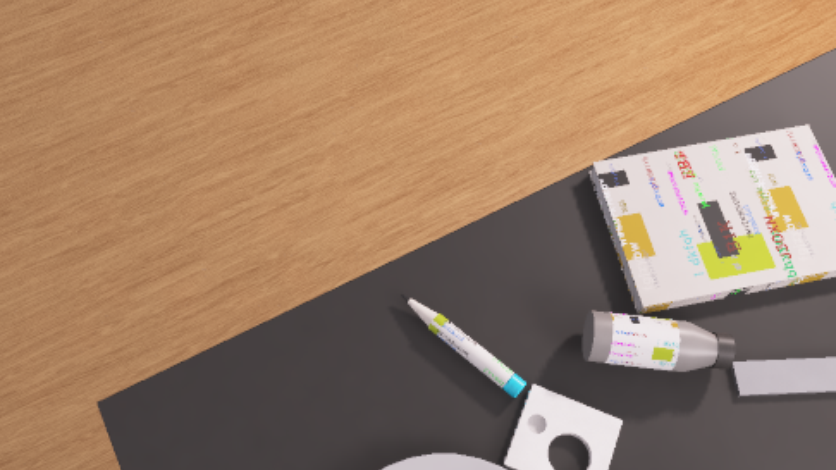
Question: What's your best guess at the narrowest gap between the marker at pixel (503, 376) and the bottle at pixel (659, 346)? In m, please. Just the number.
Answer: 0.05

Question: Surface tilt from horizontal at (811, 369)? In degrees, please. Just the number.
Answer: 0

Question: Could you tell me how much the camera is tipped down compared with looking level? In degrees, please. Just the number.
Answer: 65

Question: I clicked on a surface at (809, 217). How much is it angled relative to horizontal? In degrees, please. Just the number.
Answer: 0

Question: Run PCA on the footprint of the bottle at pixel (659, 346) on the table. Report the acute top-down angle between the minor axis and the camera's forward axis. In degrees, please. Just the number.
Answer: 6

